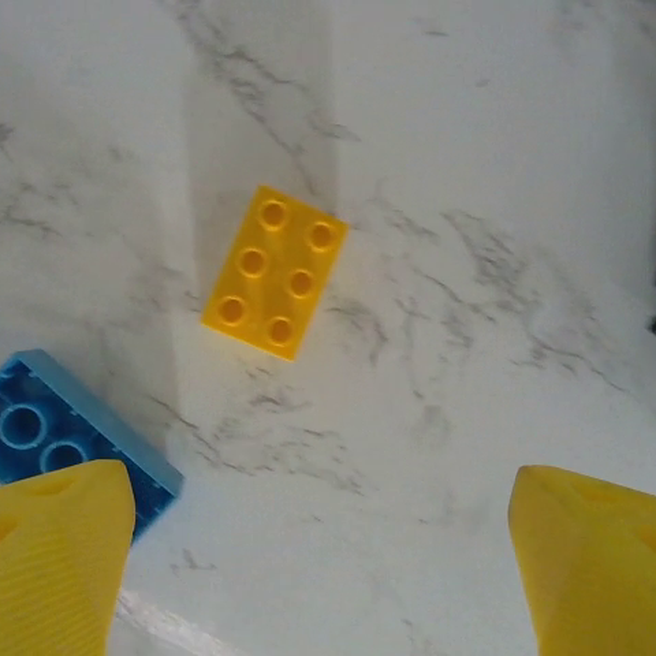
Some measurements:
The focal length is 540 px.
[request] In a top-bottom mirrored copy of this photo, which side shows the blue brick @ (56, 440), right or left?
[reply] Left.
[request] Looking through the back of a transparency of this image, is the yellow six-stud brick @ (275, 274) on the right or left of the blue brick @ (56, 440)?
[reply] Left.
